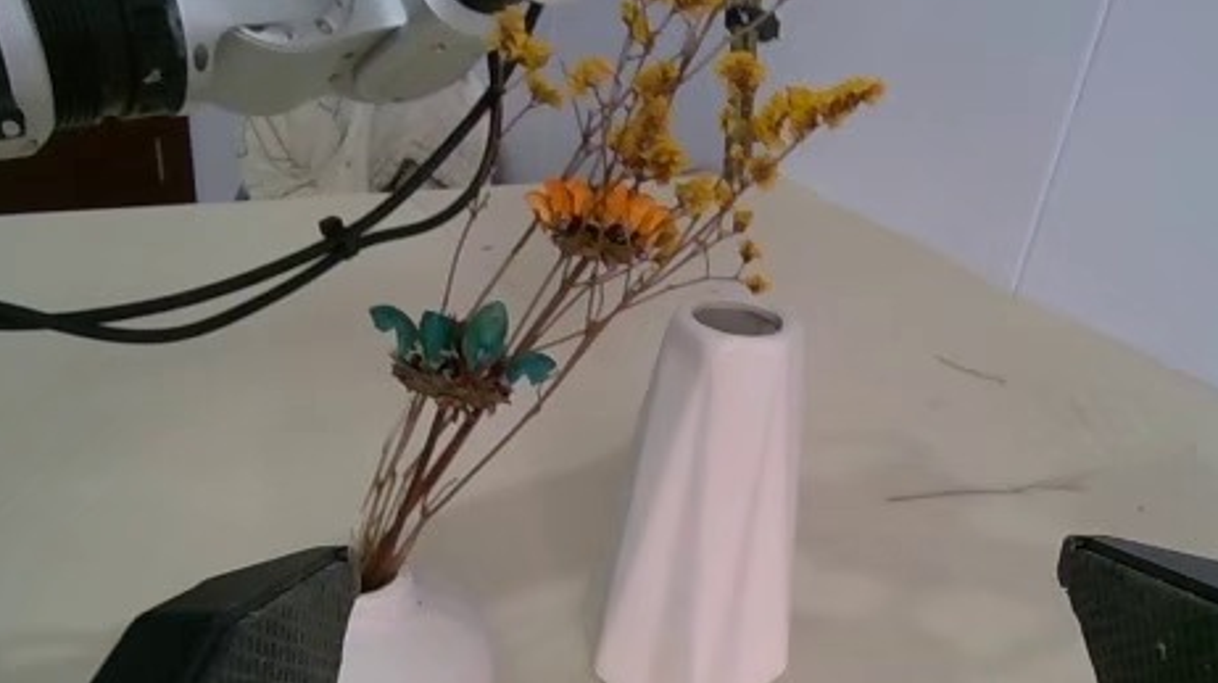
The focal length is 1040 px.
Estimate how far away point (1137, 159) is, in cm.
76.7
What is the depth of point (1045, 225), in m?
0.839
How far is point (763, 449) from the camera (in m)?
0.339
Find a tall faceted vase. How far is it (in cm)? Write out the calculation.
Pixel: (697, 599)
Edges: (631, 495), (795, 525)
Apparent span = √((795 - 631)² + (525 - 495)²) = 167 px
True span ≈ 5.8 cm
Depth = focal length · true span / apparent span = 1040 · 5.8 / 167 = 36.1 cm
